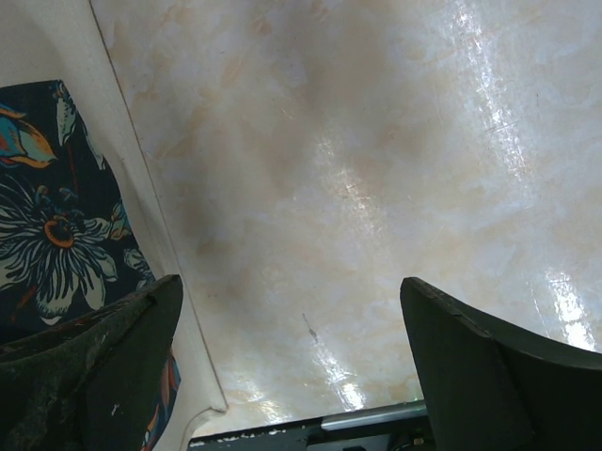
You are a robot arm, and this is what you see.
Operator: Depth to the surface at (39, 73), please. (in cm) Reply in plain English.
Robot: Measured from the camera, the surface at (39, 73) is 17.9 cm away.
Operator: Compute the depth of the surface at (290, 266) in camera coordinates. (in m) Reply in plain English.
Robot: Relative to the camera, the surface at (290, 266) sits at a depth of 0.246 m.
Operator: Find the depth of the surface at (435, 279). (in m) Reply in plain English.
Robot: Along the camera's viewing axis, the surface at (435, 279) is 0.227 m out.
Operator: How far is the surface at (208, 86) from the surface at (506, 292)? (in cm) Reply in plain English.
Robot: The vector from the surface at (208, 86) to the surface at (506, 292) has a length of 21.1 cm.
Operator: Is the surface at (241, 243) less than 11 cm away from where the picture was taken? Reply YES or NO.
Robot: NO
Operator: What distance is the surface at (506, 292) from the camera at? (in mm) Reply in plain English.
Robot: Relative to the camera, the surface at (506, 292) sits at a depth of 220 mm.
